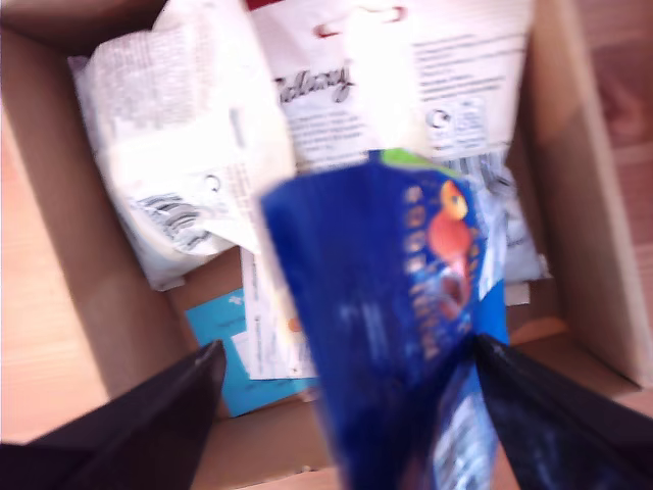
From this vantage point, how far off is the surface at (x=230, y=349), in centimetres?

Around 23.9 cm

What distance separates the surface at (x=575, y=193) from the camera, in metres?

Around 0.173 m

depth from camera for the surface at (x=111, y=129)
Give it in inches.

Around 7.3 in

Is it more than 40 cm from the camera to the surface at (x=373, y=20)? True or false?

False

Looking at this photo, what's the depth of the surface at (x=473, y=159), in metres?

Around 0.183 m

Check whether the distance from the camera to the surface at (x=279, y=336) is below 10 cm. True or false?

False

